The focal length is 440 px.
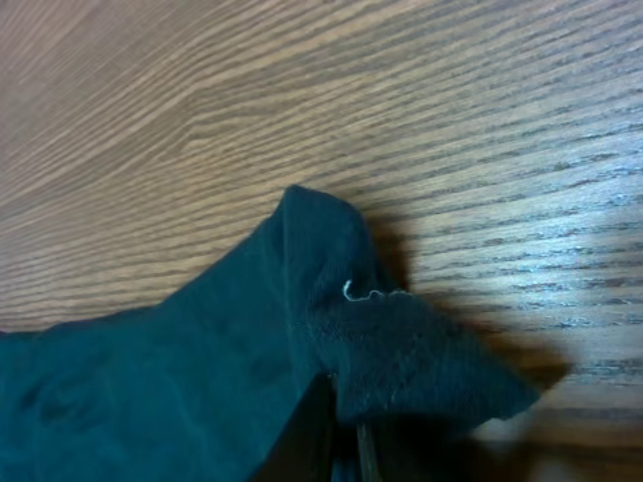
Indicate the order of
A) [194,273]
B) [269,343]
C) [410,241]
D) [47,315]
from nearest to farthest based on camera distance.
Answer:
[410,241]
[269,343]
[194,273]
[47,315]

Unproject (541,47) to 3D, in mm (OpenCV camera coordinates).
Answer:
(52, -45, 98)

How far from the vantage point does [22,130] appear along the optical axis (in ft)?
0.935

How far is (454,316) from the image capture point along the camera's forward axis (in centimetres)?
10.7

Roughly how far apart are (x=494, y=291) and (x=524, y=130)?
0.039 meters

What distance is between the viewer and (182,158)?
0.589 feet

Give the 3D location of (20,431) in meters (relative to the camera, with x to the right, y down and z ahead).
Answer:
(-0.160, 0.102, 0.239)

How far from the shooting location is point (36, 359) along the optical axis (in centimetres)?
23.4

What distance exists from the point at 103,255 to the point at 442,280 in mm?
170

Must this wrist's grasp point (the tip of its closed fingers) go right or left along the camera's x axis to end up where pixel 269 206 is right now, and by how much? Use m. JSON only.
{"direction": "left", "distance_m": 0.022}

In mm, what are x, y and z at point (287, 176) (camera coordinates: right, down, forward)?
(-11, -21, 144)

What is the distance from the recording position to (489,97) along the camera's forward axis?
0.344ft

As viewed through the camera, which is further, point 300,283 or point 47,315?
point 47,315

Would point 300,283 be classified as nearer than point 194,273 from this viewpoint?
Yes

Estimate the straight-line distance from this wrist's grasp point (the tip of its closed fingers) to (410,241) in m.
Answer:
0.044

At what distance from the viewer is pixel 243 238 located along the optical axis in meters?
0.155

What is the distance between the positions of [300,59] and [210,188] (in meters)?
0.058

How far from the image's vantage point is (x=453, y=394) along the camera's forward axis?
0.092 meters

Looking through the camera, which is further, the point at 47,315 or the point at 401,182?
the point at 47,315

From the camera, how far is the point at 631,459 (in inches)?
3.28

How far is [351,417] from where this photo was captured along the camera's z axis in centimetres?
7.7

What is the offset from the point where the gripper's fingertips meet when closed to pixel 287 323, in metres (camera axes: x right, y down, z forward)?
(-0.015, -0.009, 0.039)

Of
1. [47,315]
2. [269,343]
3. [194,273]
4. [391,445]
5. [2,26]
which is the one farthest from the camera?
[2,26]

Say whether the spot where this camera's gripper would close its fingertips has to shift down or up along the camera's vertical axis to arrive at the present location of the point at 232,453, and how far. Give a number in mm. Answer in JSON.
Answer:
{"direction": "down", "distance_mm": 37}

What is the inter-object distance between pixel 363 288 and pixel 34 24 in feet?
0.977

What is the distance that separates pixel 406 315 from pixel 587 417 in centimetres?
4.3

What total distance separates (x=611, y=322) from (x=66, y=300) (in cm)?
24.3
